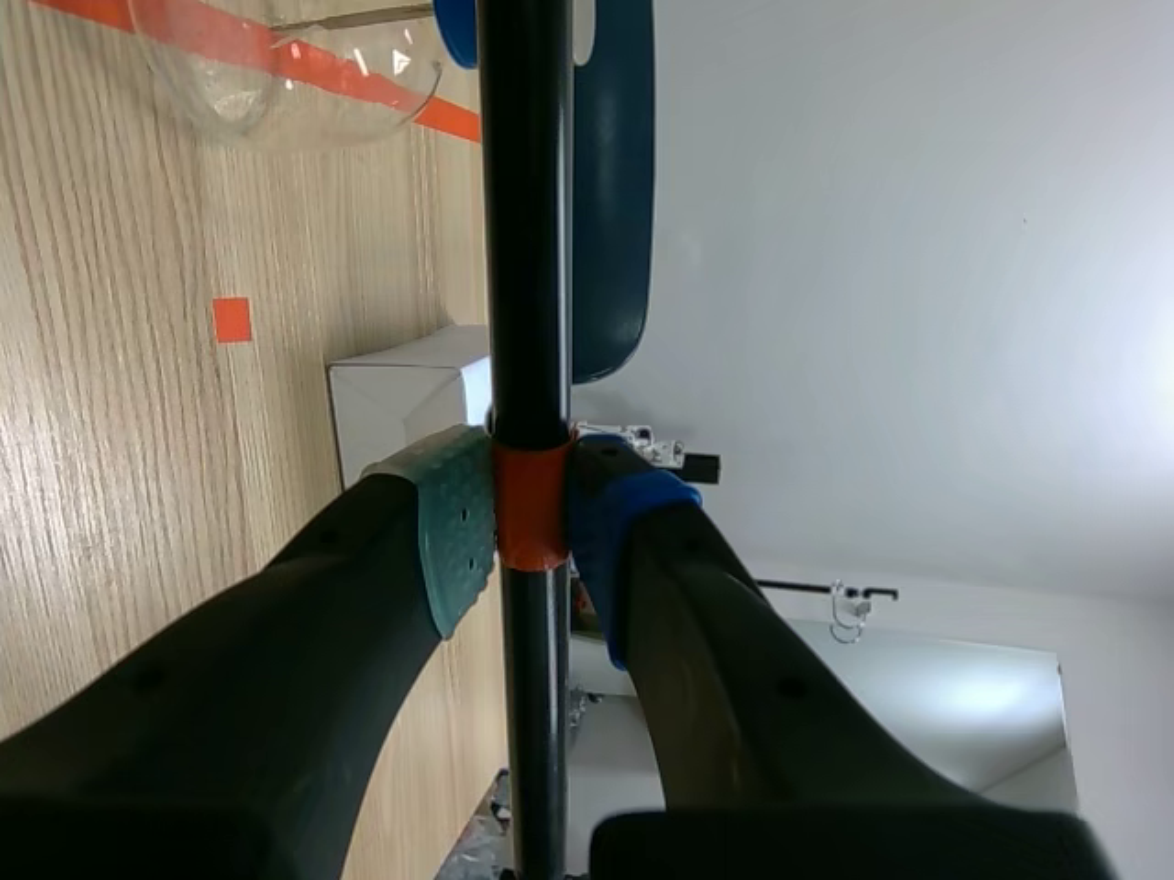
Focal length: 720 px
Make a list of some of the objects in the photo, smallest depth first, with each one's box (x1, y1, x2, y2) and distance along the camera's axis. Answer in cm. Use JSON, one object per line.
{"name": "white box", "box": [328, 326, 492, 486], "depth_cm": 36.4}
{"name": "dark blue plastic chair", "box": [435, 0, 655, 383], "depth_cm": 67.9}

